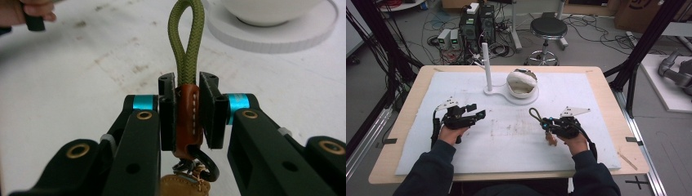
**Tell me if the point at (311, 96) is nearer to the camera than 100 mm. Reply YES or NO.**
NO.

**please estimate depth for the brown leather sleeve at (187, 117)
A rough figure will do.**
99 mm.

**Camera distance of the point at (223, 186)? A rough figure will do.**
132 mm.

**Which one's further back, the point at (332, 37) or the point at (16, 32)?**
The point at (16, 32).

